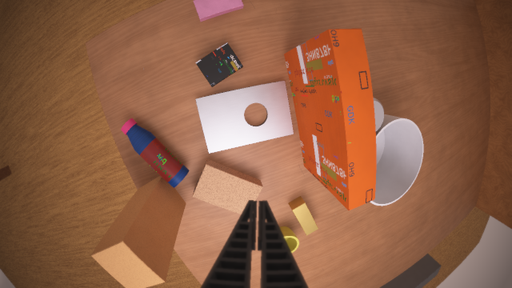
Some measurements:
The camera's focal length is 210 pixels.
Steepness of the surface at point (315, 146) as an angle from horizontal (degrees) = 90
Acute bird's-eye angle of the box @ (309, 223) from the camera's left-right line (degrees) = 61
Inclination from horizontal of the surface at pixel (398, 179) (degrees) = 89
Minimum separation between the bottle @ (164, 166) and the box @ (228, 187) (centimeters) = 2.3
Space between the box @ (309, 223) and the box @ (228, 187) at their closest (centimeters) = 8.1
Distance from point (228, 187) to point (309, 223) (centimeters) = 19.7
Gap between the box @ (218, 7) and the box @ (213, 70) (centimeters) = 5.8
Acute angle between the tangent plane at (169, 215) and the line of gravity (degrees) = 0
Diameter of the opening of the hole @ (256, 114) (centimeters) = 4.2
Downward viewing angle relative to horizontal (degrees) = 73
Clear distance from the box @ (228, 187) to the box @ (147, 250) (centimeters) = 3.4
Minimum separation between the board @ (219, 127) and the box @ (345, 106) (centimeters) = 1.1
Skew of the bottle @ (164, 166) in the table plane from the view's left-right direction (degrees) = 48
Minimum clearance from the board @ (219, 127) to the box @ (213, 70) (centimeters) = 1.3
